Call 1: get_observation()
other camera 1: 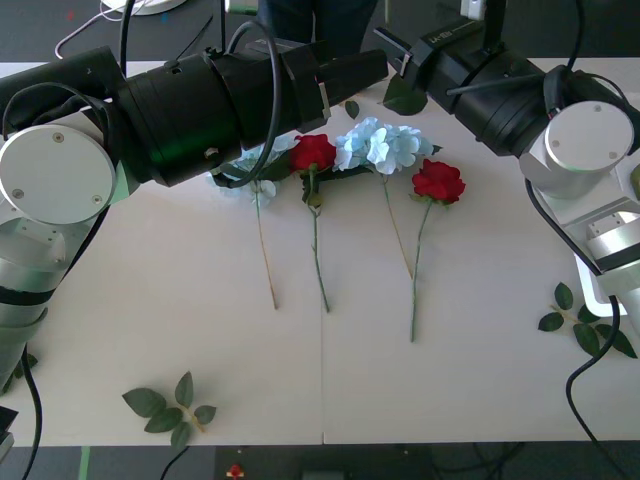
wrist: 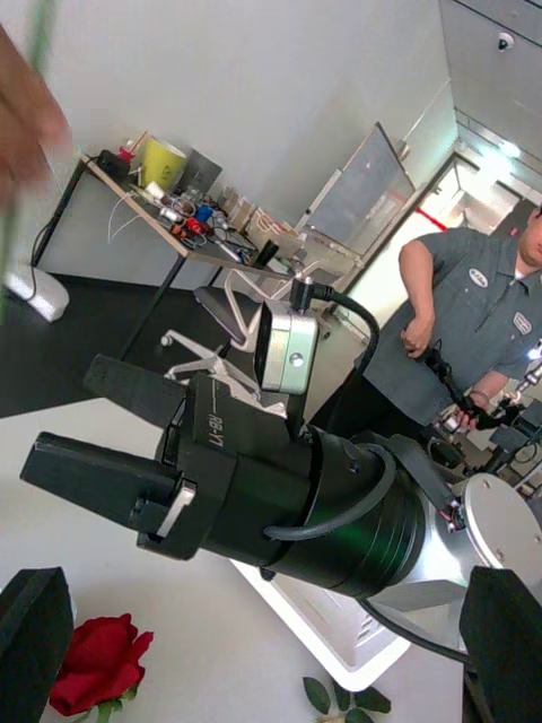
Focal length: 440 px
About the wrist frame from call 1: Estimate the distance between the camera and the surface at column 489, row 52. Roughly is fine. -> 349 centimeters.
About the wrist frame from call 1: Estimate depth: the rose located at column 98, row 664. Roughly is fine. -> 38 centimeters.
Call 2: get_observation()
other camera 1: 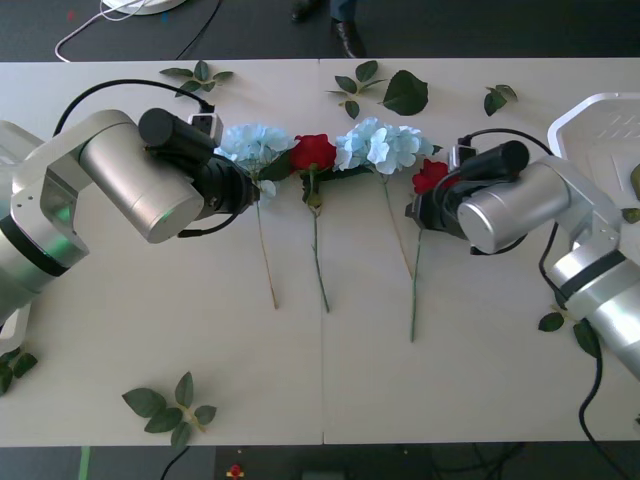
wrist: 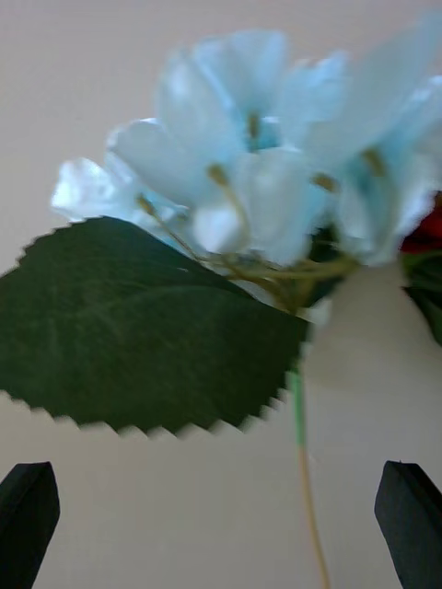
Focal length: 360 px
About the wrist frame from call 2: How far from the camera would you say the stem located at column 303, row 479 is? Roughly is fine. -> 20 centimeters.
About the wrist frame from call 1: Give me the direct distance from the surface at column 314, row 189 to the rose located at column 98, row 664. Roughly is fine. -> 381 centimeters.
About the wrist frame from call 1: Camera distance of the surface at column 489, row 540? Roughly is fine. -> 23 centimeters.
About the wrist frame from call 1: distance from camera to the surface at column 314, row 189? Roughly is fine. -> 374 centimeters.
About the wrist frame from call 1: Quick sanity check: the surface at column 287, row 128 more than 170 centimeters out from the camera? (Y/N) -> Y.
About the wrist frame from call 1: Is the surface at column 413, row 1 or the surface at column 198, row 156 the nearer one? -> The surface at column 198, row 156.
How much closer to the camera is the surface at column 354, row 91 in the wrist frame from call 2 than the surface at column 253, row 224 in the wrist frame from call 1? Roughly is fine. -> 282 centimeters.
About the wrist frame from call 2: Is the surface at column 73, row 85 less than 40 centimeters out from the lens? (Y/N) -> Y.
